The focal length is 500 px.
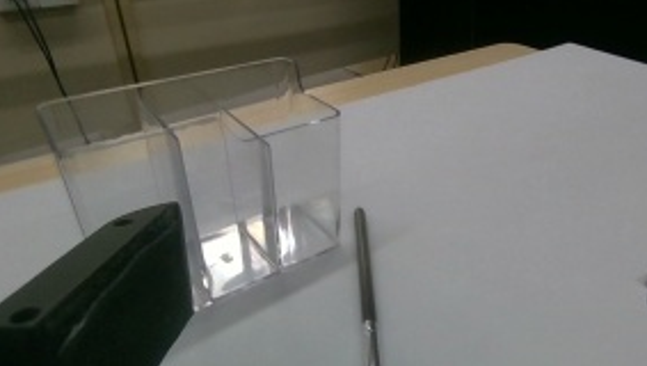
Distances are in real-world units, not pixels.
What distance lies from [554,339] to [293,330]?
127mm

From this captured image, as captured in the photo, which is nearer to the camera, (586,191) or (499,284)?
(499,284)

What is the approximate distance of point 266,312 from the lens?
10.09 inches

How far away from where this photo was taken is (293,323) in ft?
0.81

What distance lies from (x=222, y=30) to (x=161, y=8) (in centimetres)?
19.5

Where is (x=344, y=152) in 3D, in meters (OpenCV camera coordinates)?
(0.018, -0.025, 0.402)

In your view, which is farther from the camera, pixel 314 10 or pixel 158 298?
pixel 314 10

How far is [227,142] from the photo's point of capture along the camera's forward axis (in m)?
0.23

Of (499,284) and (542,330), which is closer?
(542,330)

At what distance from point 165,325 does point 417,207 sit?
0.868 ft

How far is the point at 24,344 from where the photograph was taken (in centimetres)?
5.9

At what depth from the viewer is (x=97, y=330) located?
6.7cm

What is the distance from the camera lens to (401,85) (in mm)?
585

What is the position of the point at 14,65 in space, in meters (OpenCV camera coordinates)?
(-0.745, -0.286, 1.277)

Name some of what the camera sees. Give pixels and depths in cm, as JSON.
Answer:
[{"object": "organizer", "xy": [195, 181], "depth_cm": 22.4}, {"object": "brush", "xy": [366, 319], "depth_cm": 24.6}]

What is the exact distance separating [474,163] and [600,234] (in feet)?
0.36

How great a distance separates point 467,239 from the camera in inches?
11.80

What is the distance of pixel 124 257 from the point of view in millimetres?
76
